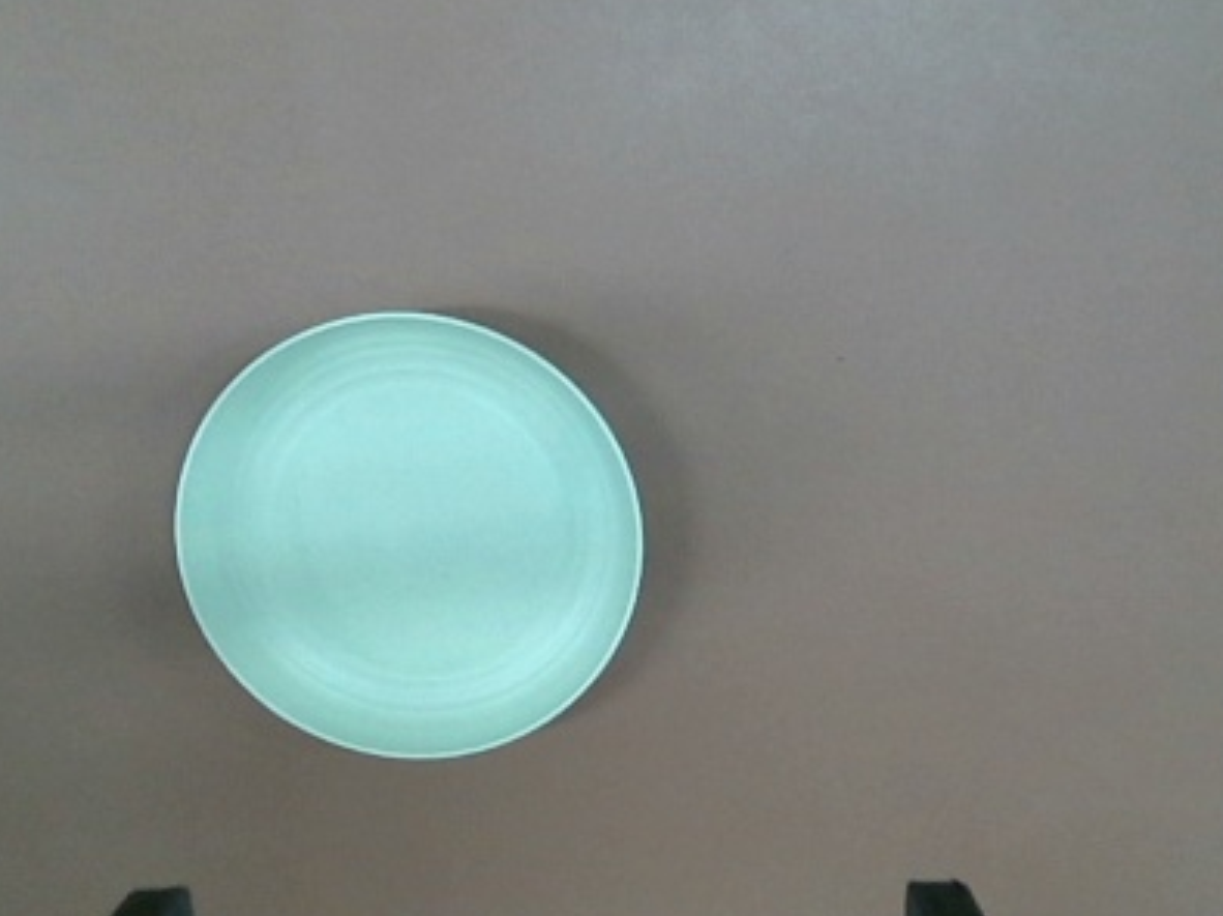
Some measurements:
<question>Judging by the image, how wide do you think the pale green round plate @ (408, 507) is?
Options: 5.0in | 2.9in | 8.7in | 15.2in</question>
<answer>8.7in</answer>
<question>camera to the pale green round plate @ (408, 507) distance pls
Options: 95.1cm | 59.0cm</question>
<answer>59.0cm</answer>
